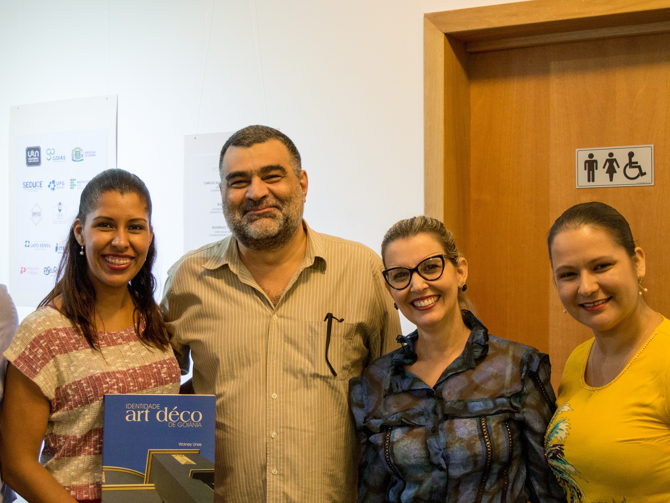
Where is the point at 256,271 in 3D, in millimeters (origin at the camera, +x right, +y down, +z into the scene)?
(-208, 52, 1813)

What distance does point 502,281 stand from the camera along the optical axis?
2430 mm

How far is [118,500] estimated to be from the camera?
1499mm

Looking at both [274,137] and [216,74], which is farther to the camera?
[216,74]

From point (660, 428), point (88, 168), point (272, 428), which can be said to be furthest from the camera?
point (88, 168)

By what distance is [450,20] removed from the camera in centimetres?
229

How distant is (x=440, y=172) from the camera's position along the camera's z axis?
2.29 meters

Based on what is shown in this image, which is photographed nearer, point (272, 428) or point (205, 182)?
point (272, 428)

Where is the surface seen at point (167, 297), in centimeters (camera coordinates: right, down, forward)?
(-47, 13, 188)

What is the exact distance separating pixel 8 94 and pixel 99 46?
55 cm

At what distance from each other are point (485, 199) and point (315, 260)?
90 centimetres

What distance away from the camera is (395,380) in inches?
62.4

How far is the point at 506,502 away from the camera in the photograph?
144 cm

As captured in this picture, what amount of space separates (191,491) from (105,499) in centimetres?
19

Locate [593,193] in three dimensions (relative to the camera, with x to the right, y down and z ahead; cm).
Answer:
(85, -19, 234)

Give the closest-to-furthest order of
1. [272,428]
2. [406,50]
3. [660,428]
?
1. [660,428]
2. [272,428]
3. [406,50]

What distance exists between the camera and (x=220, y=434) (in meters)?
1.72

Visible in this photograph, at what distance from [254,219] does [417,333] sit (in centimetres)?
49

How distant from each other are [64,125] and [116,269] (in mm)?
1587

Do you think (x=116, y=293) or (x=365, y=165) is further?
(x=365, y=165)

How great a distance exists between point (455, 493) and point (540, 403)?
10.6 inches

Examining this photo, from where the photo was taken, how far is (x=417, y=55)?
2335mm

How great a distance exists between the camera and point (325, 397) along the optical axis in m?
1.72
